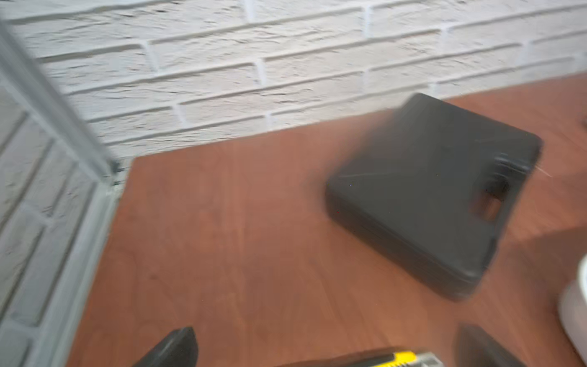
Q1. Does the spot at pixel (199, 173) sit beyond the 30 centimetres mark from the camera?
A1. yes

